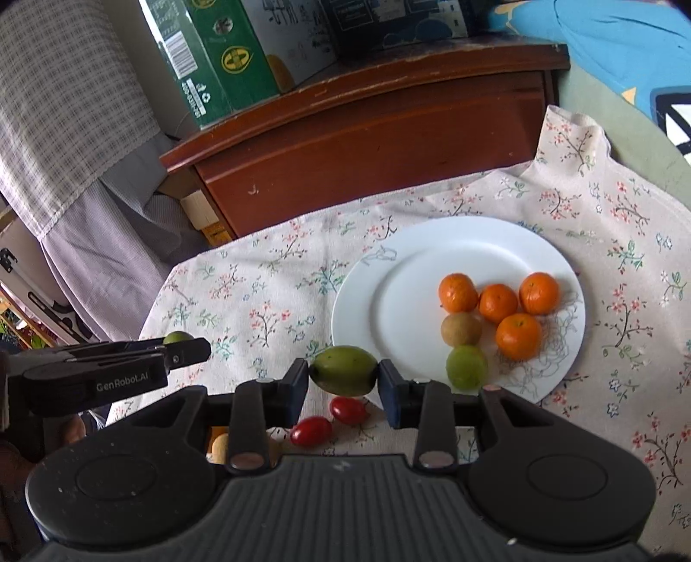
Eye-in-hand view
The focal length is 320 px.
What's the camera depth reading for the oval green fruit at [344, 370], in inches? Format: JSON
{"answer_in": 5}
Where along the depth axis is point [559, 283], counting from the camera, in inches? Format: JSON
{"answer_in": 8}
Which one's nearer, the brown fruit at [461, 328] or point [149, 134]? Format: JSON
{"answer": "brown fruit at [461, 328]"}
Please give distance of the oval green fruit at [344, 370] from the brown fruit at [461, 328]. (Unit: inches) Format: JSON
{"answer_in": 4}
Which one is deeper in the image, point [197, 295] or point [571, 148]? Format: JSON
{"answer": "point [197, 295]"}
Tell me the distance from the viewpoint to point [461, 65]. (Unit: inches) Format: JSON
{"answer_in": 9}
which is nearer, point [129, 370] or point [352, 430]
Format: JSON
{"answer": "point [129, 370]"}
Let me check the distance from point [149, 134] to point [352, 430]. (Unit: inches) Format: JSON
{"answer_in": 26}
